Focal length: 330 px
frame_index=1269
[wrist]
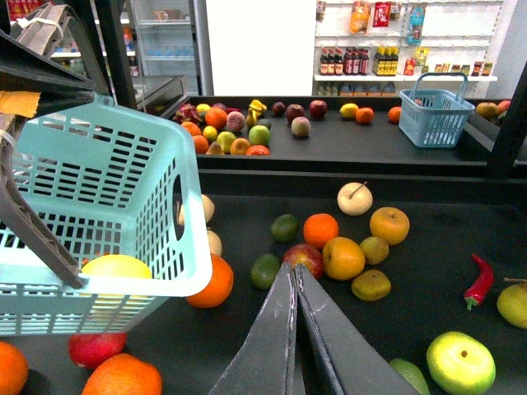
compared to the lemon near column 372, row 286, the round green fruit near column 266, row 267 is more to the left in this shot.
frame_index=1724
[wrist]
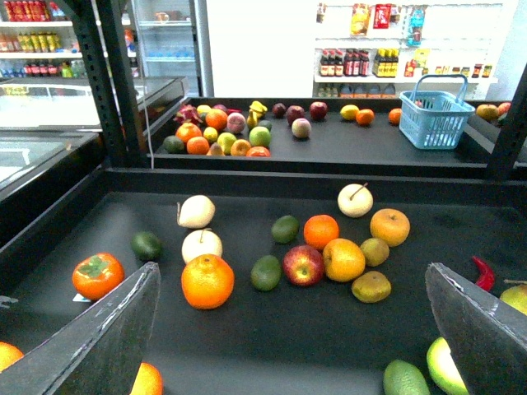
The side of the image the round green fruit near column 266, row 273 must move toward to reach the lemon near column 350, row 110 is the right.
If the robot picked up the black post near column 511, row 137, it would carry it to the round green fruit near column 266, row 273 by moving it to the left in the frame.
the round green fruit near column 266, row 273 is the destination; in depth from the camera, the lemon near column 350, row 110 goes closer
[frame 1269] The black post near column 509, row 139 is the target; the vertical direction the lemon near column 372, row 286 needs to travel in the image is up.
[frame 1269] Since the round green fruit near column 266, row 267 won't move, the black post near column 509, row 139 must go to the left in the image to meet it.
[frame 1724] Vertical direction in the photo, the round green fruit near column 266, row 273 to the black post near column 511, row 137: up.
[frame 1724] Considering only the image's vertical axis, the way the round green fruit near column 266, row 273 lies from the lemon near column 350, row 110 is down.
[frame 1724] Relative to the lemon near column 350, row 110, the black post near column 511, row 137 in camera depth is closer.
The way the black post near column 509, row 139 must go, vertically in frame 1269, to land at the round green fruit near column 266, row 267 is down.
